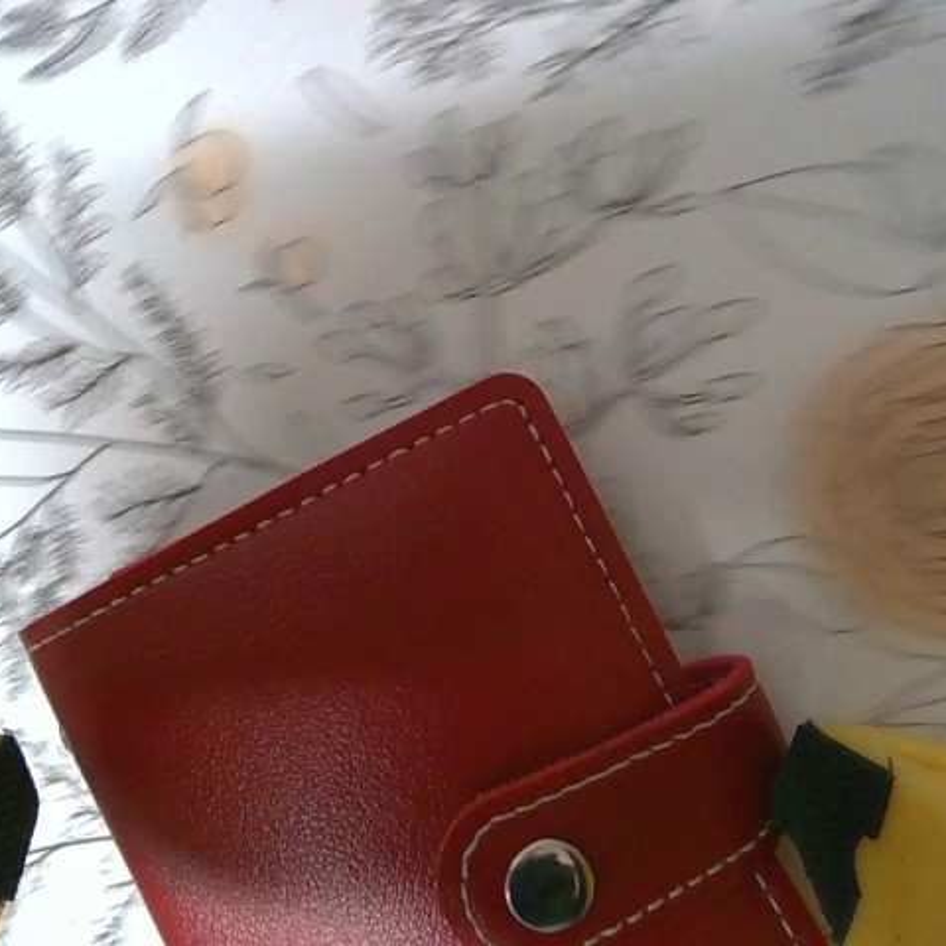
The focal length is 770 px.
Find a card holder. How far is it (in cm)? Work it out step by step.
Location: (357, 710)
Opposite edges: (151, 914), (674, 652)
Apparent size = sqrt((674 - 151)^2 + (914 - 652)^2) = 585 px
True size: about 7.6 cm
Depth = focal length * true size / apparent size = 770 * 7.6 / 585 = 10.0 cm
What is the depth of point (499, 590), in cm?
9.4
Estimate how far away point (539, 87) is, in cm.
9.8
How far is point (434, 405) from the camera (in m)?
0.096
